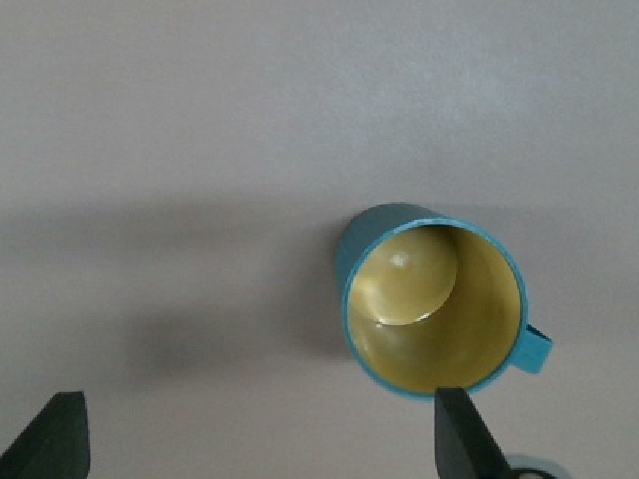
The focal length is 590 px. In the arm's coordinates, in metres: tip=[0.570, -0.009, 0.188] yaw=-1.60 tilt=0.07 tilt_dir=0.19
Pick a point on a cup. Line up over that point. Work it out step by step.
Cup: pixel (434, 291)
Spot straight below the gripper: (284, 270)
Gap right in the image ≈ 0.088 m
Gap up in the image ≈ -0.013 m
Image right, in the arm's axes = (cos(yaw), sin(yaw)) = (cos(-1.60), sin(-1.60)) = (-0.029, -1.000)
Image up, in the arm's axes = (-sin(yaw), cos(yaw)) = (1.000, -0.029)
Move = gap right · image right + gap up · image up = 0.088 · (-0.029, -1.000) + (-0.013) · (1.000, -0.029) = (-0.016, -0.088) m
Target = tip + move = (0.570, -0.009) + (-0.016, -0.088) = (0.554, -0.097) m
Distance to move = √((-0.016)² + (-0.088)²) = 0.089 m
Already lined up (within 0.02 m)? 0.089 ≥ 0.02, so no
